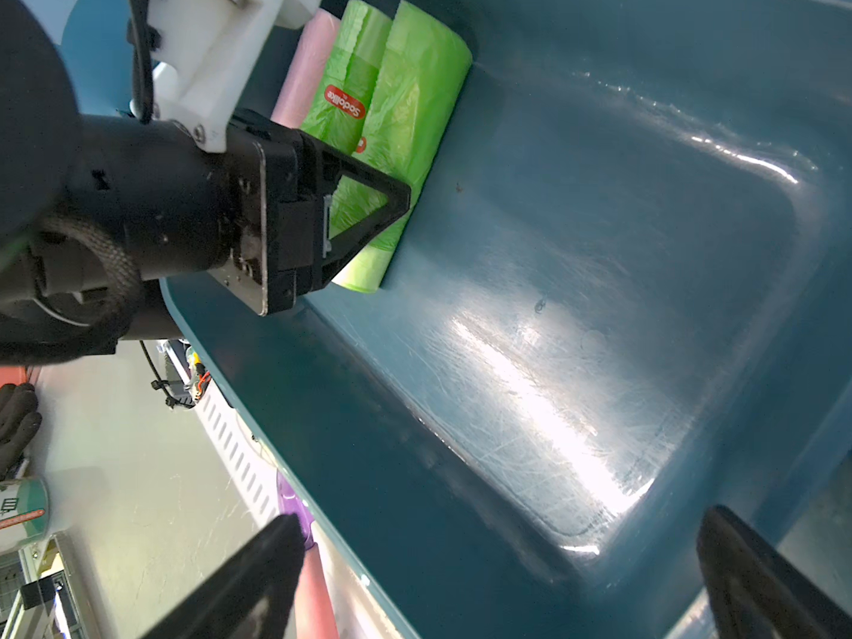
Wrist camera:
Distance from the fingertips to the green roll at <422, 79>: 21.1 centimeters.
